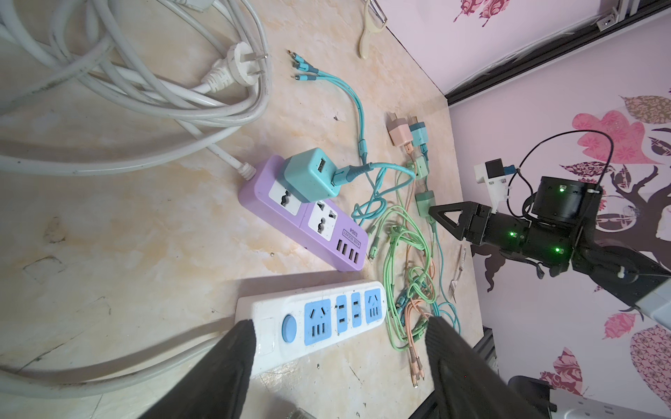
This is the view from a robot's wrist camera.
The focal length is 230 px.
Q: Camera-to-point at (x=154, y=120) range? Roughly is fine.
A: 182 mm
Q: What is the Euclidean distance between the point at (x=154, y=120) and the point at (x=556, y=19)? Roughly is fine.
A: 934 mm
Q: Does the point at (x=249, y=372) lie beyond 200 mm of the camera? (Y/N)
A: N
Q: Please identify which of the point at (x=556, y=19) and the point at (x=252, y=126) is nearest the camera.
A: the point at (x=252, y=126)
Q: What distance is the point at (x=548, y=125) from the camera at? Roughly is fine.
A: 675 mm
